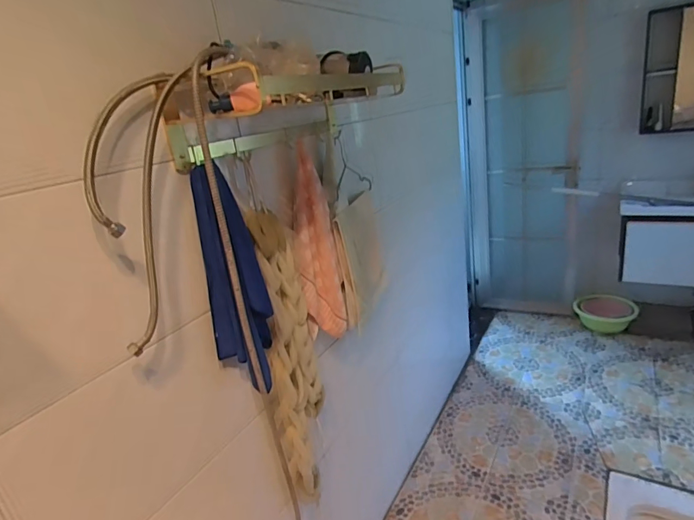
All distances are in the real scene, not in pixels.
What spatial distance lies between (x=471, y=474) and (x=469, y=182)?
176.8cm

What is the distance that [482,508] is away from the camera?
1600 mm

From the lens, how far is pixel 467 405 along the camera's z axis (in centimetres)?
213.2

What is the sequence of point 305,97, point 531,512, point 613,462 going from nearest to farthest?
point 305,97, point 531,512, point 613,462

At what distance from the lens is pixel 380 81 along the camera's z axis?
3.194ft

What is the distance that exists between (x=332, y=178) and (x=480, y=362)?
1.730 meters

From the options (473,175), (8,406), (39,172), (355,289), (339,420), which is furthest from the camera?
(473,175)

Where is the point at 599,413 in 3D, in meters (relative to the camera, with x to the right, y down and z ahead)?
(1.169, 0.709, 2.009)

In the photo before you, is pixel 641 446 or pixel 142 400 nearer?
pixel 142 400

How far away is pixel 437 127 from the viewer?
6.929 ft

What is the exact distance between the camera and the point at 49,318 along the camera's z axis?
62.9 cm

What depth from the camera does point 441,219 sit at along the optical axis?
7.497ft

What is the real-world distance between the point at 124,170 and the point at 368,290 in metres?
0.803

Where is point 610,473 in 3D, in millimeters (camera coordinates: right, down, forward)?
(1046, 845, 1723)

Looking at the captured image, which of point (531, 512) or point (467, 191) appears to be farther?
point (467, 191)

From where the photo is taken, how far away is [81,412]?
26.25 inches

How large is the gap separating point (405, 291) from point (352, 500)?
0.975 metres

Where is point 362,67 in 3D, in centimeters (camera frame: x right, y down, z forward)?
(3.3, -41.2, 92.9)

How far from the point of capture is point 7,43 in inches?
22.93

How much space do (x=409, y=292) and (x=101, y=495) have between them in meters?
1.627

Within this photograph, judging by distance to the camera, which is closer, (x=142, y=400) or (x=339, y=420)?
(x=142, y=400)

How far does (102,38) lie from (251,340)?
22.21 inches

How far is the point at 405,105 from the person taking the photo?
198.3 cm
